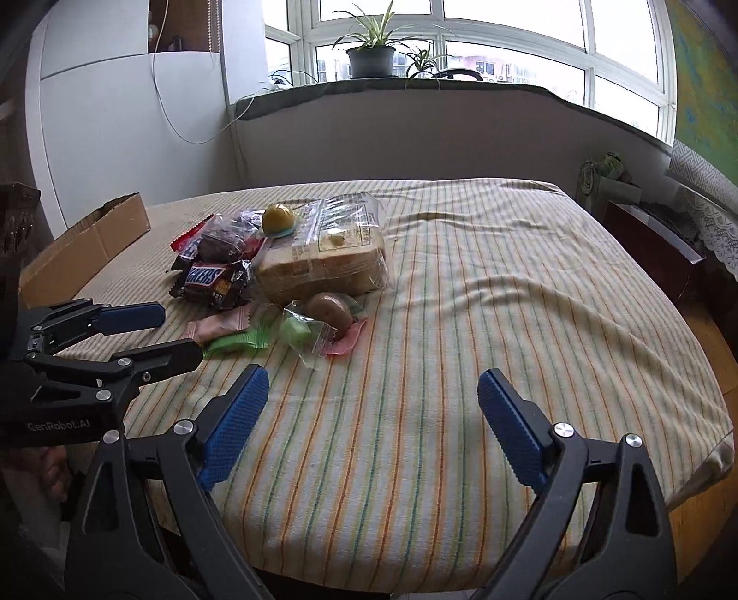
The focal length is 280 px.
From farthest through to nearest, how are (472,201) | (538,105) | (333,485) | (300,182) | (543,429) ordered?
1. (300,182)
2. (538,105)
3. (472,201)
4. (333,485)
5. (543,429)

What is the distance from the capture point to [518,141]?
0.62 meters

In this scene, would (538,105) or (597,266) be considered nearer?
(597,266)

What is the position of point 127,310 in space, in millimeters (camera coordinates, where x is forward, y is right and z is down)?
(144, -169, 13)

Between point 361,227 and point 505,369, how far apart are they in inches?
4.46

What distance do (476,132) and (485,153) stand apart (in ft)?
0.21

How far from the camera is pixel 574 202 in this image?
30.3 cm

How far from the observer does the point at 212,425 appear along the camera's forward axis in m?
0.07

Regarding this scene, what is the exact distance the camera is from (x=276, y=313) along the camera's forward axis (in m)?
0.17

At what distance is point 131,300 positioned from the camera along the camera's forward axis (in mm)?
192

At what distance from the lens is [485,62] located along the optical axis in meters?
1.01

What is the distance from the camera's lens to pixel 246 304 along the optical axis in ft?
0.54

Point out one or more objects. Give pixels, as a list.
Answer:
- dark cabinet (645,249)
- open cardboard box (87,245)

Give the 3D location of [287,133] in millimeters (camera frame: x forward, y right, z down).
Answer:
(711, -241, -460)

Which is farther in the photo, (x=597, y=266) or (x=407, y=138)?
(x=407, y=138)

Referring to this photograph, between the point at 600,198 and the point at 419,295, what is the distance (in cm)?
77.3

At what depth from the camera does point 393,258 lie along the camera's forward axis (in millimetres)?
216

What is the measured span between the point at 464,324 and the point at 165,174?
728mm
